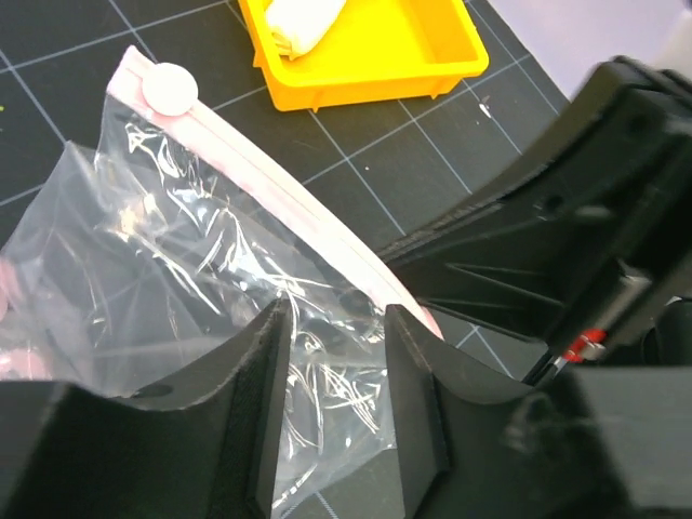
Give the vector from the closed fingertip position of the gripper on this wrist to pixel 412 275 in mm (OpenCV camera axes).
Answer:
(30, -13, 22)

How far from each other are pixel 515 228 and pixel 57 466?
14.6cm

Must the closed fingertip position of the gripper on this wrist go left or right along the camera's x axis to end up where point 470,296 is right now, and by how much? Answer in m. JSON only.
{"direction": "right", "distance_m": 0.054}

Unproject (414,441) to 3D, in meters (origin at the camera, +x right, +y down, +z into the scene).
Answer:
(0.014, 0.037, 0.087)

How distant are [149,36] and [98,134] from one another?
119 millimetres

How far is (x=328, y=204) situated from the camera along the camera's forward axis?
0.414 m

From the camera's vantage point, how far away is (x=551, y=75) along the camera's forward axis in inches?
23.00

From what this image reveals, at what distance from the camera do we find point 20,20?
1.219 feet

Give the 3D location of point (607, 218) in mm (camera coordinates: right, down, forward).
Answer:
(87, -14, 140)

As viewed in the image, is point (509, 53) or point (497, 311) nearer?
point (497, 311)

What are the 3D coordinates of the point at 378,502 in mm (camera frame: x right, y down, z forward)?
(26, 198, 347)

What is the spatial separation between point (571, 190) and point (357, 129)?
0.338 meters

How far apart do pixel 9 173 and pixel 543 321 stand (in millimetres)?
394

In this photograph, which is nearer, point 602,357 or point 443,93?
point 602,357

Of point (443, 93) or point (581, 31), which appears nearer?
point (443, 93)

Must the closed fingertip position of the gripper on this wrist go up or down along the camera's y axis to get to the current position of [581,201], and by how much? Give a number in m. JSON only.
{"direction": "up", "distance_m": 0.038}

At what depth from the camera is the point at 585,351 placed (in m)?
0.161

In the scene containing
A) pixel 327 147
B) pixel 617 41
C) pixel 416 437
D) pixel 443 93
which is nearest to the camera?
pixel 416 437

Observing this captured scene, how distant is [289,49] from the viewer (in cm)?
42.6

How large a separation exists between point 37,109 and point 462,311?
1.266 feet

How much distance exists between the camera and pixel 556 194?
144 mm

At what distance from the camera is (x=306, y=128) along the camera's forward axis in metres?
0.432

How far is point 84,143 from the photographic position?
35.8 cm

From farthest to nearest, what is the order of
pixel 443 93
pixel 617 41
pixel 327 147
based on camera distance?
1. pixel 617 41
2. pixel 443 93
3. pixel 327 147

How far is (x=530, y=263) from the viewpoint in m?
0.161

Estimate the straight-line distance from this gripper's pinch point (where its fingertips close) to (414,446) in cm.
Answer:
6.7

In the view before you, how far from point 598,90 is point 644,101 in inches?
0.72
